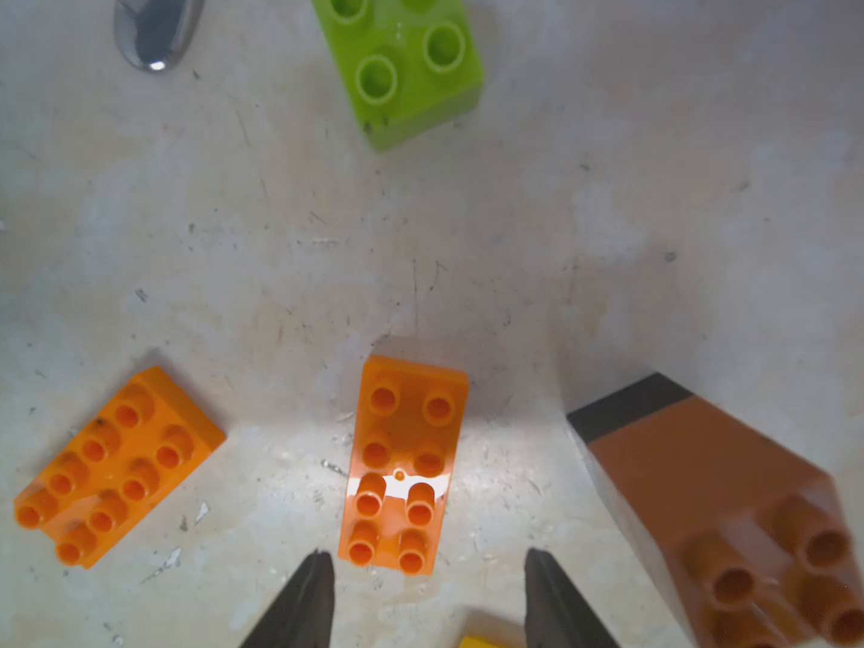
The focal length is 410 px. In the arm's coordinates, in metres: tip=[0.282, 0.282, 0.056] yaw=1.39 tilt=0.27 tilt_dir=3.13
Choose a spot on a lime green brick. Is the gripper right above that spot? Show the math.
Lime green brick: pixel (389, 6)
Going straight down, the gripper lands at: (438, 485)
Gap right in the picture ≈ -0.012 m
Gap up in the picture ≈ 0.118 m
Picture right, in the arm's axes = (cos(yaw), sin(yaw)) = (cos(1.39), sin(1.39)) = (0.180, 0.984)
Picture up, in the arm's axes = (-sin(yaw), cos(yaw)) = (-0.984, 0.180)
Move = gap right × picture right + gap up × picture up = -0.012 × (0.180, 0.984) + 0.118 × (-0.984, 0.180) = (-0.118, 0.009) m
Target = tip + move = (0.282, 0.282) + (-0.118, 0.009) = (0.164, 0.291) m
Distance to move = √((-0.118)² + 0.009²) = 0.118 m
Lined up (within 0.02 m)? 0.118 ≥ 0.02, so no
